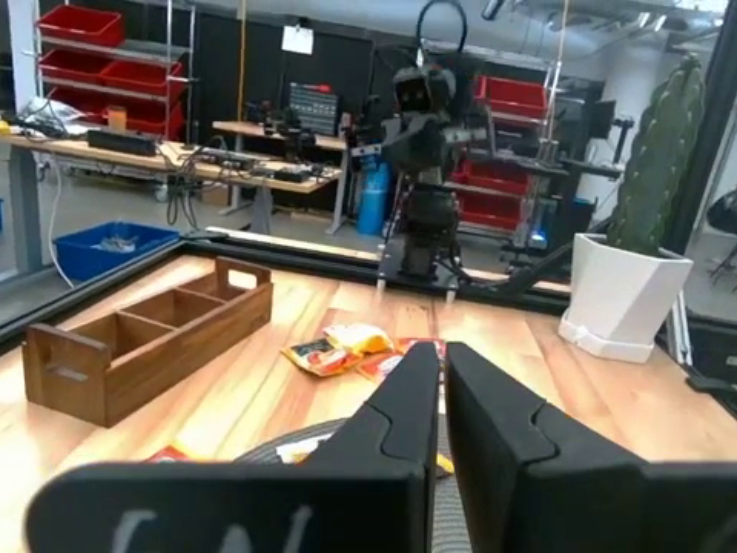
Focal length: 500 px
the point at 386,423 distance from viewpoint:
6.9 cm
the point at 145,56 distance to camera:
477.9 cm
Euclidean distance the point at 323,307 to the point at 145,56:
505.8 cm
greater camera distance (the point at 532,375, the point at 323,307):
the point at 323,307
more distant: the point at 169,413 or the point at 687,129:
the point at 687,129
